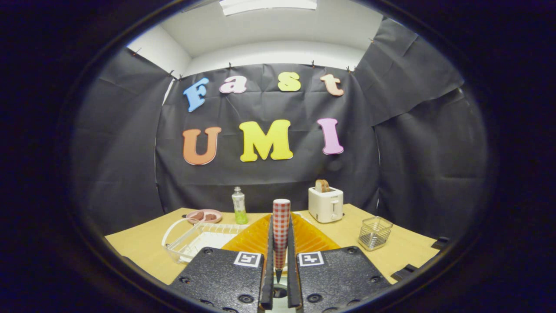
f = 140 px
sensor-to-point (260, 120) distance: 93.9 cm
lens-to-point (277, 171) distance: 91.8 cm
distance from the pink dish @ (204, 216) to point (336, 211): 70.0 cm
camera-to-pink dish @ (204, 216) distance: 64.3 cm
distance from camera to the white toaster @ (326, 204): 58.1 cm
the green bottle @ (239, 206) observed depth: 62.2 cm
distance from camera to point (336, 211): 56.8 cm
